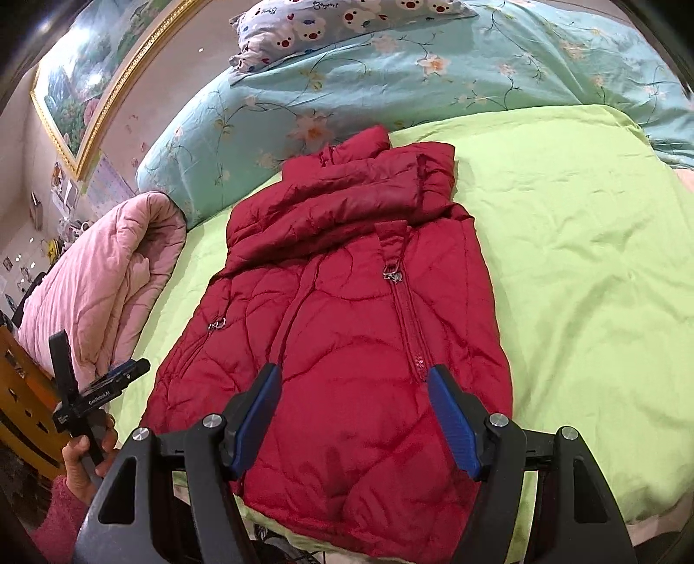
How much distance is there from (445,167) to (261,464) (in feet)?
1.40

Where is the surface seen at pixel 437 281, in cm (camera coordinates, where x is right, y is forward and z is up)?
(7.7, 23.4, 1.4)

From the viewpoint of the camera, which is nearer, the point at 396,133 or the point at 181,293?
the point at 396,133

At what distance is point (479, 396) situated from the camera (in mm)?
144

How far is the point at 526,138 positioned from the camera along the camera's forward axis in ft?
1.17

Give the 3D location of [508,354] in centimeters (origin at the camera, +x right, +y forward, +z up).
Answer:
(12.6, 18.6, -4.7)

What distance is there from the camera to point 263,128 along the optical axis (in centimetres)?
53.2

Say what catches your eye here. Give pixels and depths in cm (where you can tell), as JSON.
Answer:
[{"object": "green sheet", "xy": [585, 282]}, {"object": "zipper", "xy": [410, 326], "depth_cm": 22.1}]

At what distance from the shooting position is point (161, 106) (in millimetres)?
645

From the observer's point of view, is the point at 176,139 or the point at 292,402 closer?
the point at 292,402

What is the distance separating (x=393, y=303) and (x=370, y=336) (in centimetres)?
4.1

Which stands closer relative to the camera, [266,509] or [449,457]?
[449,457]

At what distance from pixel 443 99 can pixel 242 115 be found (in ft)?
1.54

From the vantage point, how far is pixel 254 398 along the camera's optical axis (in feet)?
0.29

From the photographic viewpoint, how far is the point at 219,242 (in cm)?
66.0

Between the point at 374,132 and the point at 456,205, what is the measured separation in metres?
0.29

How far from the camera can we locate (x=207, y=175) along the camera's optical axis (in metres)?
0.64

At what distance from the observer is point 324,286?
33.0 centimetres
